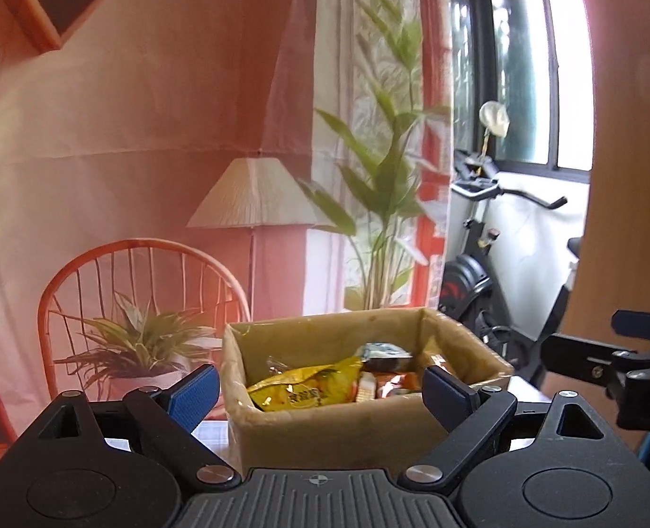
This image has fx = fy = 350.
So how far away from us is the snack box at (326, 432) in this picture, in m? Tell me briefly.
0.277 metres or so.
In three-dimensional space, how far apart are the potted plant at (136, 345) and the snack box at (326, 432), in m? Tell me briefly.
Around 0.429 metres.
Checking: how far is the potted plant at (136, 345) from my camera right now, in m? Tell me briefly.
Approximately 0.548 metres.
